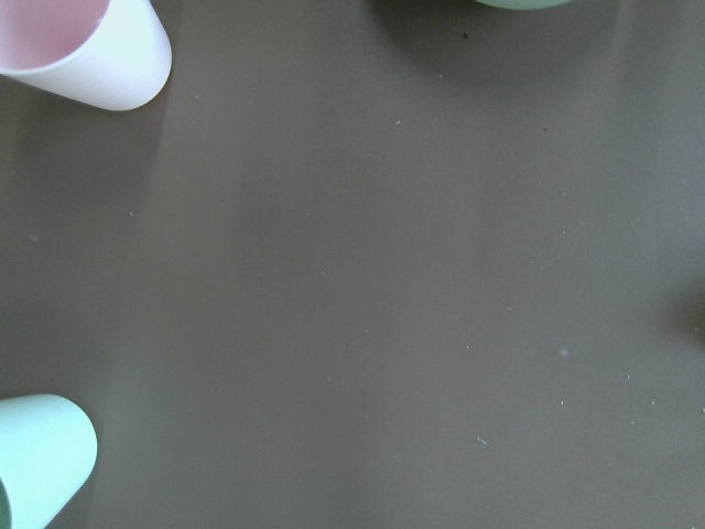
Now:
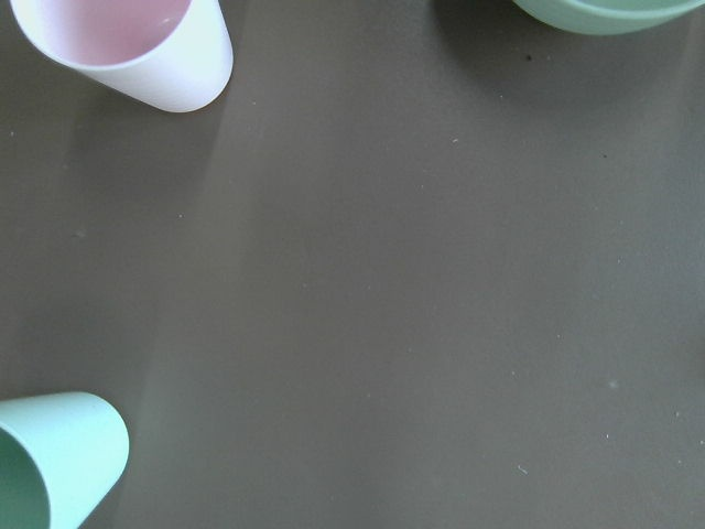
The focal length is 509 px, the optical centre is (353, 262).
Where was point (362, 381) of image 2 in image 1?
[322, 365]
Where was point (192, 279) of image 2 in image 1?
[147, 276]
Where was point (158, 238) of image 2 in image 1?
[110, 238]
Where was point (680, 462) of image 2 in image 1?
[633, 422]
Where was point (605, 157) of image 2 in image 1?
[545, 130]
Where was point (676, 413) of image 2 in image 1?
[627, 376]
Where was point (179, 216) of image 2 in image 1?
[129, 215]
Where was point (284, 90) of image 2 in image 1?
[226, 83]
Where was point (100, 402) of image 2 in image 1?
[65, 403]
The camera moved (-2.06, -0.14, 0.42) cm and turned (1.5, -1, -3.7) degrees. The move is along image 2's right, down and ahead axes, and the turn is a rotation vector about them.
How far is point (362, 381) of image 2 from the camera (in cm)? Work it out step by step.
In image 1: (322, 365)
Lens distortion: small
Corrected for the turn = (322, 365) rotated by (-1.5, 1, 3.7) degrees = (324, 377)
Shift in x = 324 - 362 = -38 px
Pixels from centre = 324 - 353 = -29 px
Depth = (focal length * move right - pixels from centre * move ahead) / shift = (509 * (-2.06) - (-29) * 0.42) / (-38) = (-1048.54 - (-12.18)) / (-38) = -1036.36 / (-38) = 27.3 cm
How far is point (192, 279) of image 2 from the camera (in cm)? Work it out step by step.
In image 1: (147, 276)
Lens distortion: small
Corrected for the turn = (147, 276) rotated by (-1.5, 1, 3.7) degrees = (156, 276)
Shift in x = 156 - 192 = -36 px
Pixels from centre = 156 - 353 = -197 px
Depth = (focal length * move right - pixels from centre * move ahead) / shift = (509 * (-2.06) - (-197) * 0.42) / (-36) = (-1048.54 - (-82.74)) / (-36) = -965.8 / (-36) = 26.8 cm
